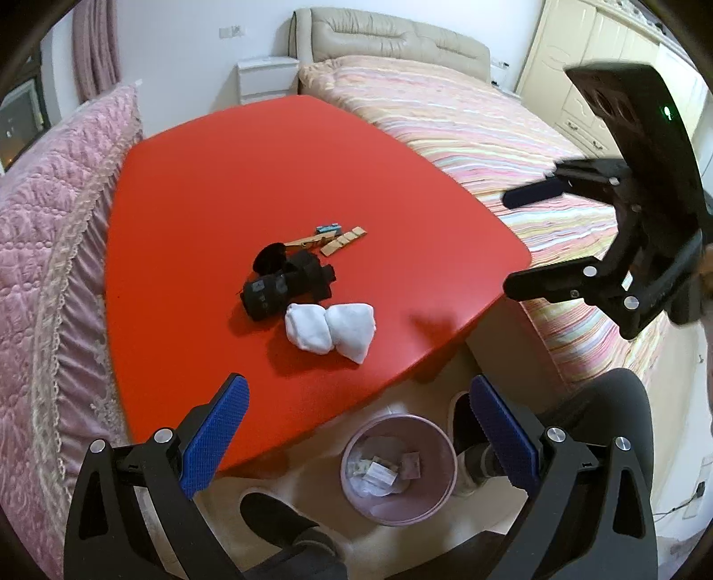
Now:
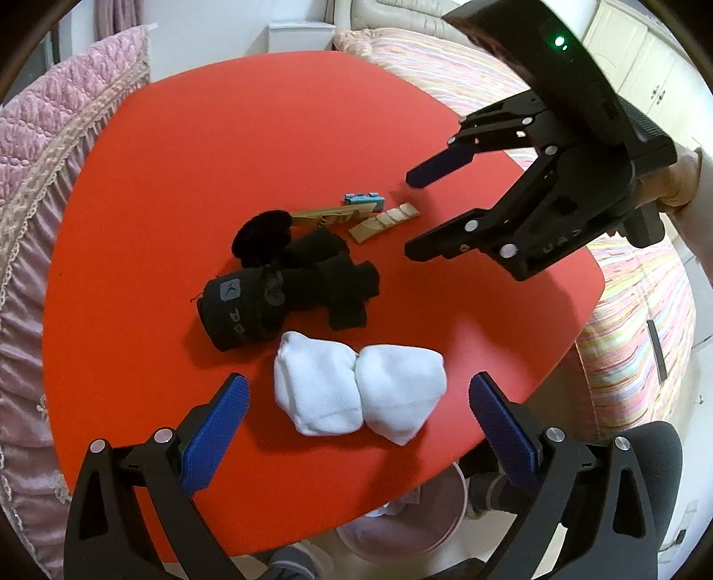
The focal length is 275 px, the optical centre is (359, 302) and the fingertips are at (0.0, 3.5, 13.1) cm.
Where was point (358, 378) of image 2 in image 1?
[326, 318]
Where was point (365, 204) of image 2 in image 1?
[328, 232]
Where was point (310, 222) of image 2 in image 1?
[296, 248]
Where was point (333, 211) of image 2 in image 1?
[309, 239]
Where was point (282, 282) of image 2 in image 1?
[284, 280]
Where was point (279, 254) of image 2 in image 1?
[282, 266]
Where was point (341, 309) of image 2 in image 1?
[316, 288]
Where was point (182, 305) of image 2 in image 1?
[223, 302]
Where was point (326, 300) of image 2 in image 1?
[309, 286]
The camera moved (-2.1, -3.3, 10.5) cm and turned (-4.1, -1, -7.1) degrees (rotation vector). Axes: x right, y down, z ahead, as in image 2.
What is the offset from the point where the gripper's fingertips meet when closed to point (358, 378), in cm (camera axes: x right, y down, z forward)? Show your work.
Same point in image 1: (326, 318)
Lens distortion: small
Corrected for the turn = (326, 318) rotated by (4.1, 1, 7.1) degrees = (330, 294)
Shift in y = 294 - 378 = -84 px
Pixels from centre = 294 - 302 = -8 px
Depth = (focal length * move down - pixels from centre * move ahead) / shift = (275 * (-3.3) - (-8) * 10.5) / (-84) = (-907.5 - (-84)) / (-84) = -823.5 / (-84) = 9.8 cm
Right of the camera = (x - centre x) * depth / focal length = (358 - 359) * 9.8 / 275 = 0.0 cm
Down from the camera = (y - centre y) * depth / focal length = (378 - 302) * 9.8 / 275 = 2.7 cm
From the fingertips = (right, down, depth) - fingertips = (0.0, 2.7, 9.8) - (0.0, 3.5, 13.1) = (0.0, -0.8, -3.3) cm
Would the fingertips close on that exact spot? maybe
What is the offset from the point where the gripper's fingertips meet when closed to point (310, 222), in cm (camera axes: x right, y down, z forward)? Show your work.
Same point in image 1: (296, 248)
Lens distortion: small
Corrected for the turn = (296, 248) rotated by (4.1, 1, 7.1) degrees = (308, 220)
Shift in x = 308 - 310 = -2 px, too small to triangulate
Depth by eye ≈ 16.3 cm
Right of the camera ≈ -3.1 cm
Down from the camera ≈ -4.9 cm
From the fingertips = (right, down, depth) - fingertips = (-3.1, -4.9, 16.3) - (0.0, 3.5, 13.1) = (-3.1, -8.4, 3.2) cm
Would the fingertips close on that exact spot? no
